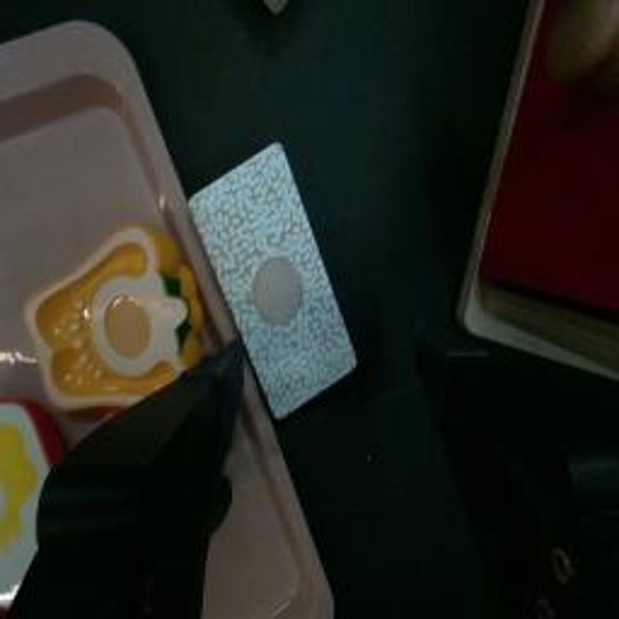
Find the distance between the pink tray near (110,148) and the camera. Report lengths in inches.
The range from the camera to the pink tray near (110,148) is 5.3 in.
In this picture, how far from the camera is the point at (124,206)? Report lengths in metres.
Relative to the camera, the point at (124,206) sits at a depth of 0.138 m.
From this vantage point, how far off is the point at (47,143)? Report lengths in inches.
In camera coordinates, the point at (47,143) has a depth of 5.2 in.
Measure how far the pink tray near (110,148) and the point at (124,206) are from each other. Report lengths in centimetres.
The straight-line distance between the pink tray near (110,148) and the point at (124,206) is 1.6 cm.
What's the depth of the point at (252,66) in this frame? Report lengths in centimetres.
In camera coordinates, the point at (252,66) has a depth of 14.6 cm.
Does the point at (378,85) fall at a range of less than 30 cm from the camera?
Yep
